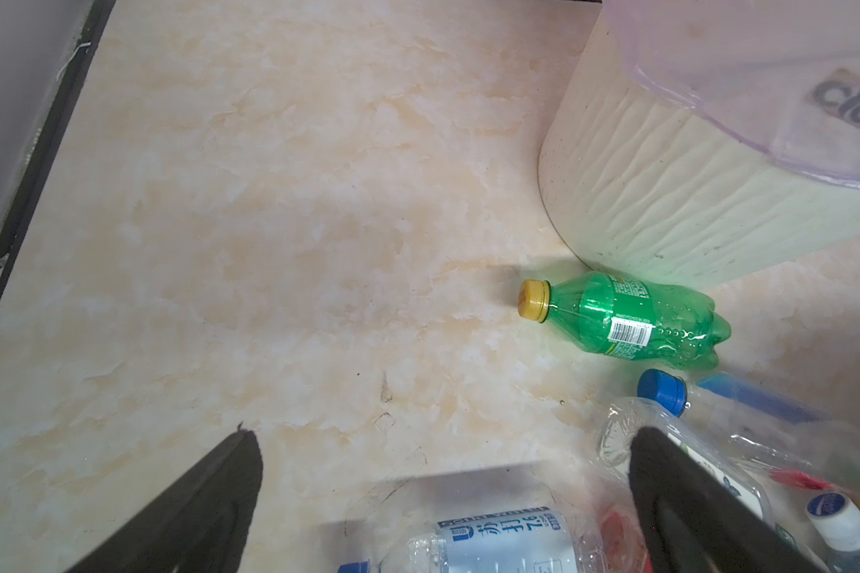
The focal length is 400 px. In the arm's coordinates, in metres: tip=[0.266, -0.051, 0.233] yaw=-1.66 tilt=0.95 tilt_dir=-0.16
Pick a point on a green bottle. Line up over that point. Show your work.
Green bottle: pixel (625, 318)
Spot straight below the gripper: (406, 454)
Gap right in the picture ≈ 0.158 m
Gap up in the picture ≈ 0.083 m
Picture right, in the arm's axes = (cos(yaw), sin(yaw)) = (cos(-1.66), sin(-1.66)) = (-0.089, -0.996)
Picture up, in the arm's axes = (-sin(yaw), cos(yaw)) = (0.996, -0.089)
Move = gap right · picture right + gap up · picture up = 0.158 · (-0.089, -0.996) + 0.083 · (0.996, -0.089) = (0.069, -0.165) m
Target = tip + move = (0.266, -0.051) + (0.069, -0.165) = (0.335, -0.216) m
Length of the move = √(0.069² + (-0.165)²) = 0.179 m
Lined up to begin with (within 0.02 m)? 0.179 ≥ 0.02, so no
